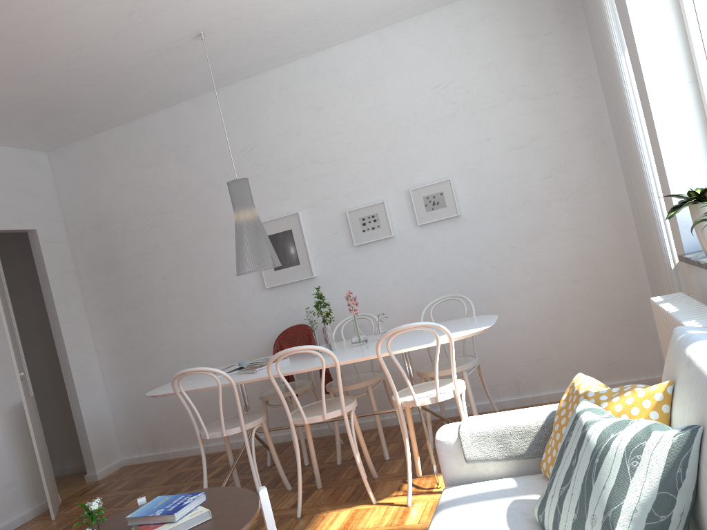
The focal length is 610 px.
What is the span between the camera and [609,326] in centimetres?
418

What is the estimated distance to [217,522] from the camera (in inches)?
64.2

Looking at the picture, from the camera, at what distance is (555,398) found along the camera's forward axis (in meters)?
4.31

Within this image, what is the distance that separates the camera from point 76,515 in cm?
434

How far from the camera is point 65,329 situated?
5255 millimetres

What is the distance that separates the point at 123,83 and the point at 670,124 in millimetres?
3511

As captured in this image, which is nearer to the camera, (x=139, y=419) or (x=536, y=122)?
(x=536, y=122)

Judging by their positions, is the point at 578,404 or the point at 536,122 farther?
the point at 536,122

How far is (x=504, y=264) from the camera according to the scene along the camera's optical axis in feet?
14.3

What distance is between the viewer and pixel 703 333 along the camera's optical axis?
67.7 inches

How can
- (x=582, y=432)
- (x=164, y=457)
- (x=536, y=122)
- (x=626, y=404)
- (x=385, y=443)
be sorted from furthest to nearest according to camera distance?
1. (x=164, y=457)
2. (x=536, y=122)
3. (x=385, y=443)
4. (x=626, y=404)
5. (x=582, y=432)

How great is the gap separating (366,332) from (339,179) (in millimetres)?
1195

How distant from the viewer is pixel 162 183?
516cm

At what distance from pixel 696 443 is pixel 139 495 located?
4.11m

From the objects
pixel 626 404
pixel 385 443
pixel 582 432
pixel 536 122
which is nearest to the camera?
pixel 582 432

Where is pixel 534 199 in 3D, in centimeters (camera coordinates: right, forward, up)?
(126, 426, 53)

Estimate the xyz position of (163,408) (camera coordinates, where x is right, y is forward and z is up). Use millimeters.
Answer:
(-1657, 5353, -1165)

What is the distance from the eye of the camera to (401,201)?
4.55 metres

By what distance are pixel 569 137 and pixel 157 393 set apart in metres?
3.19

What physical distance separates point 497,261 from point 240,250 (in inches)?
71.3

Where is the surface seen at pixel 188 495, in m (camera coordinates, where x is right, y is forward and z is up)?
(-0.47, 1.76, -0.63)

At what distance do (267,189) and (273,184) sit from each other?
0.20 feet

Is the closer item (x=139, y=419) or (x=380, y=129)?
(x=380, y=129)
